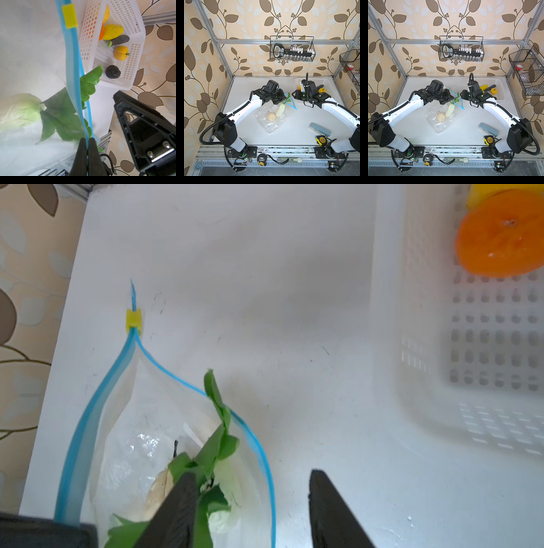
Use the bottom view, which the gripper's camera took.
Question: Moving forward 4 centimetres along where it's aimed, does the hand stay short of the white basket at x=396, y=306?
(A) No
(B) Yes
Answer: (B) Yes

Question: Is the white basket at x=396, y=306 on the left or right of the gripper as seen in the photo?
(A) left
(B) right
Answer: (B) right

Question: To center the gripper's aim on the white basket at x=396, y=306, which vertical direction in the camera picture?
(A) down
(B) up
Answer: (B) up

